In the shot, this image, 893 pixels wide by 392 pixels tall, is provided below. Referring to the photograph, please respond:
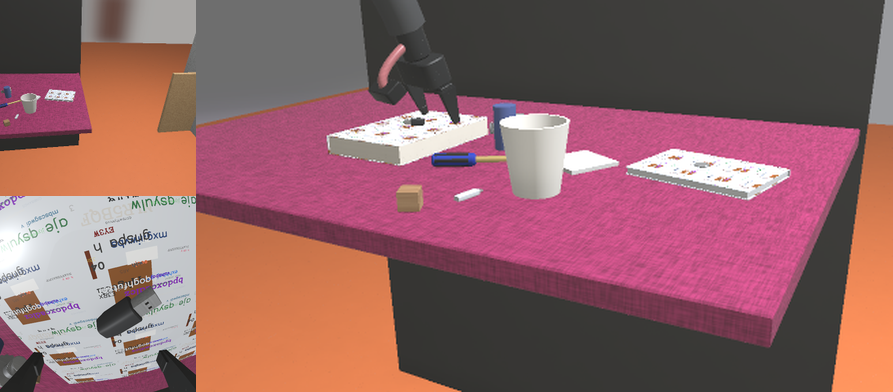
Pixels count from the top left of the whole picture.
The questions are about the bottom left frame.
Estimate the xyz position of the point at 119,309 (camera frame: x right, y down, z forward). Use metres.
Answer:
(0.010, 0.007, 0.066)

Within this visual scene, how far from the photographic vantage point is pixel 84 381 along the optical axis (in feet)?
0.453

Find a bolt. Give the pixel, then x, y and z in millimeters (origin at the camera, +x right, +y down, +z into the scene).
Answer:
(7,370), at (-101, 88, 122)

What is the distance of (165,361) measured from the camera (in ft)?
0.276

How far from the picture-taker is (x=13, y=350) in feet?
0.484

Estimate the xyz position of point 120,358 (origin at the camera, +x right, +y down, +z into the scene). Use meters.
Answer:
(0.019, 0.052, 0.108)

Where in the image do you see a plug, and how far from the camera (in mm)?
(127, 313), 62 mm

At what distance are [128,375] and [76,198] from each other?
0.157 metres

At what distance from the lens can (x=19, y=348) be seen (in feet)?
0.474

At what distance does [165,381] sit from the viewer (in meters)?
0.271

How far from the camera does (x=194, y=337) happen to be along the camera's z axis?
0.343 feet

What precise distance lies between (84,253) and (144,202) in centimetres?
3.2

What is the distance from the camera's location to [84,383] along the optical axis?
0.220 meters

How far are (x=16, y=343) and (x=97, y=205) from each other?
15.9 centimetres

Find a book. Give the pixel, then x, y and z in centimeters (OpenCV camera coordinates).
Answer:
(95,267), at (-0.1, -1.1, 6.0)

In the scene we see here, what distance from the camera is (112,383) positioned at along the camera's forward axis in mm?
227
